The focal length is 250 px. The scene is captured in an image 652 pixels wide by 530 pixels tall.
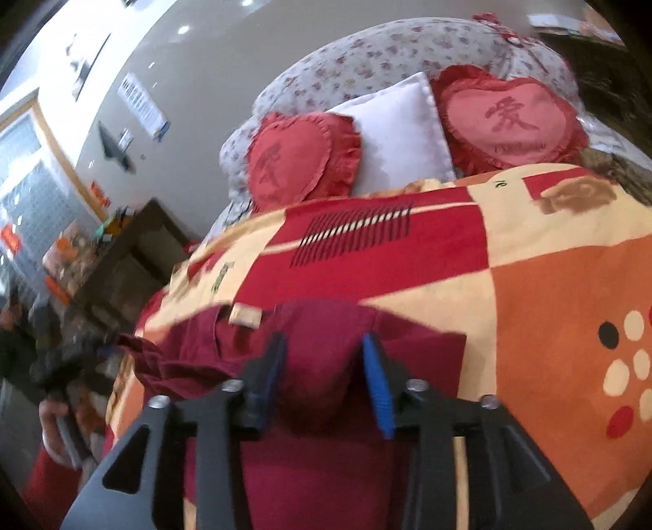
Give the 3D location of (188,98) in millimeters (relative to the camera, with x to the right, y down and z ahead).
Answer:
(-724, -924, 929)

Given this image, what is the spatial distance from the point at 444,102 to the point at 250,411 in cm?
73.6

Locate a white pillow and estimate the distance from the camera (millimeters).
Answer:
(399, 135), 510 millimeters

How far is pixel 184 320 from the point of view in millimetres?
328

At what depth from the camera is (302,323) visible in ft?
0.700

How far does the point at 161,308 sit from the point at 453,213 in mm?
601

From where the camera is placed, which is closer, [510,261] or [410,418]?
[410,418]

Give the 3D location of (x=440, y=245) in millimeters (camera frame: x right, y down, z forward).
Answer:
(112, -28, 229)

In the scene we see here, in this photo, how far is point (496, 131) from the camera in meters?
0.416

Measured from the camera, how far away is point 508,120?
1.267 feet

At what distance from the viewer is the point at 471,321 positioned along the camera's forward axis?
16.3 cm

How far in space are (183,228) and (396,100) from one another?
169.8 cm

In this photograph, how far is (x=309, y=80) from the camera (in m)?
0.604

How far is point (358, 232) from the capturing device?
0.986ft

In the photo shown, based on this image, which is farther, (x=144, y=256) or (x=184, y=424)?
(x=144, y=256)

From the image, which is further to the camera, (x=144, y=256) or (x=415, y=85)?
(x=144, y=256)

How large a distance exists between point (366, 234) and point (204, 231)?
65.36 inches

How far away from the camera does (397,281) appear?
22.1cm
